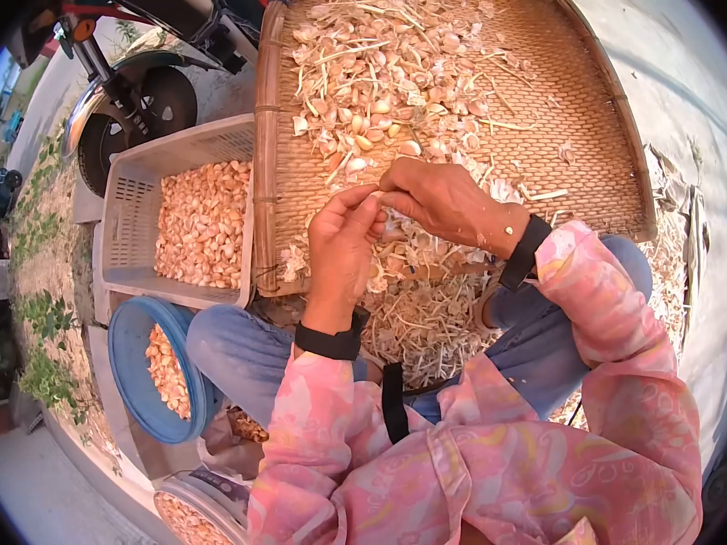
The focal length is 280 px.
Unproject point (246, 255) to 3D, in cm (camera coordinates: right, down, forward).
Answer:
(-19.2, -2.8, 42.9)

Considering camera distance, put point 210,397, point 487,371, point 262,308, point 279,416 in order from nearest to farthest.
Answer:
point 279,416, point 487,371, point 210,397, point 262,308

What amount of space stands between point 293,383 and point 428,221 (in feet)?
0.682

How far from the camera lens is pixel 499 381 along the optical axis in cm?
31.3

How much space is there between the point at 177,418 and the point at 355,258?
0.644m

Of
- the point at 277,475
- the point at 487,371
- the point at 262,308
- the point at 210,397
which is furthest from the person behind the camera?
the point at 262,308

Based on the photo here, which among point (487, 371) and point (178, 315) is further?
point (178, 315)

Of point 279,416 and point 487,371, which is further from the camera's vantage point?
point 487,371

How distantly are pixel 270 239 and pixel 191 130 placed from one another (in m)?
0.352

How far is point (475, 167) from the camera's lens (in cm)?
35.3

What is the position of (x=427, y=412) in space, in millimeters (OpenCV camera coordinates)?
(83, 183, 325)

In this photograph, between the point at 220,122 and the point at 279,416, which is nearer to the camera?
the point at 279,416

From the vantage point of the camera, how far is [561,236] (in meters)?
0.214

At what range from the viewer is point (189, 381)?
387 millimetres

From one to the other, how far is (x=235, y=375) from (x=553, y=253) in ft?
1.384

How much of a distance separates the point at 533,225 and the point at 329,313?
0.211 meters

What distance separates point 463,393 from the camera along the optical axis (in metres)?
0.305

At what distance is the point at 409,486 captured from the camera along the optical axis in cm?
19.0

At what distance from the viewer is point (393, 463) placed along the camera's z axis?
229mm

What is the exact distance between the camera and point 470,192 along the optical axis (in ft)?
0.766

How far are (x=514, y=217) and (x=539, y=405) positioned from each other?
246mm

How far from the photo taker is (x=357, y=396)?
384mm

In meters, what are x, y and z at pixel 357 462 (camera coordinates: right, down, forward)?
(-0.008, 0.252, 0.307)
